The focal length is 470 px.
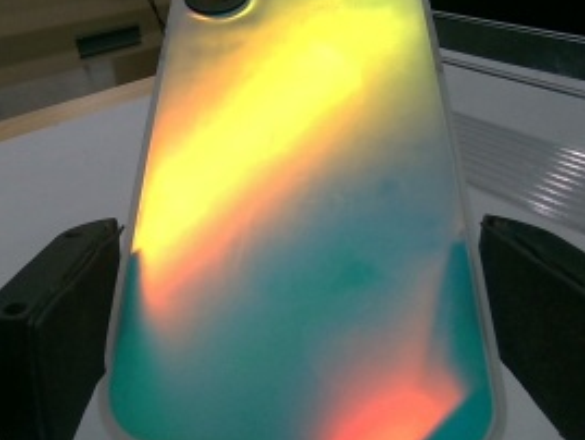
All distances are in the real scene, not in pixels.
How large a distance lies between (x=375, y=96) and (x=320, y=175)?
2.5 cm

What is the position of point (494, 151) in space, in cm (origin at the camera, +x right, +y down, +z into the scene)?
(14.0, -4.8, 34.3)

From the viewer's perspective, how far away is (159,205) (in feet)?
0.312

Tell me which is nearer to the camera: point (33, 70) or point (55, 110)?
point (55, 110)

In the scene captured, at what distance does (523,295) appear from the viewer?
0.269 ft

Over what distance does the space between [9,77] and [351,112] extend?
1.432m

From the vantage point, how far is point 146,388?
0.079m

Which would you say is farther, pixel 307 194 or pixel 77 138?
pixel 77 138

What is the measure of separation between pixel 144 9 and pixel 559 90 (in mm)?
1358

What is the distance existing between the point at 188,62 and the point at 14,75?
139.9 cm

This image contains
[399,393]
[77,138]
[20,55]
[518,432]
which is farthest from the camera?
[20,55]

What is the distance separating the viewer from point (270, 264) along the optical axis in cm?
8.9

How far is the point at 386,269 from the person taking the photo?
0.088 meters

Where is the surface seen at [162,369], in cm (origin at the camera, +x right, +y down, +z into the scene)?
(-2.3, 2.6, 8.0)

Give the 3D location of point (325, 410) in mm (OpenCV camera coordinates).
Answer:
(5, 31, 78)

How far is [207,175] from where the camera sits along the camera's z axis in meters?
0.098

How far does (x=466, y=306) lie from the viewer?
8.6 centimetres

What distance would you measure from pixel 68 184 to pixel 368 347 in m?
0.277

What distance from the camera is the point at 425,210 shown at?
0.094m

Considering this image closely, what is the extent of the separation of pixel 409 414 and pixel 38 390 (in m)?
0.057

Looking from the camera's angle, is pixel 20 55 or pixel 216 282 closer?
pixel 216 282

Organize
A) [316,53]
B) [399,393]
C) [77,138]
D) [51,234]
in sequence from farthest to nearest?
1. [77,138]
2. [51,234]
3. [316,53]
4. [399,393]

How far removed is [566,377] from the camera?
0.247 ft
